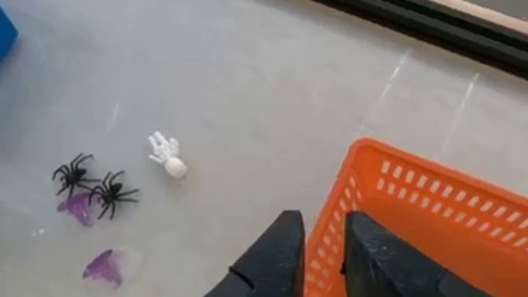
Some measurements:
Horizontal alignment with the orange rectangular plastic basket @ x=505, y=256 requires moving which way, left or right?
right

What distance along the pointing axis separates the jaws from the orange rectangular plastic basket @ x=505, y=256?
13.7 cm

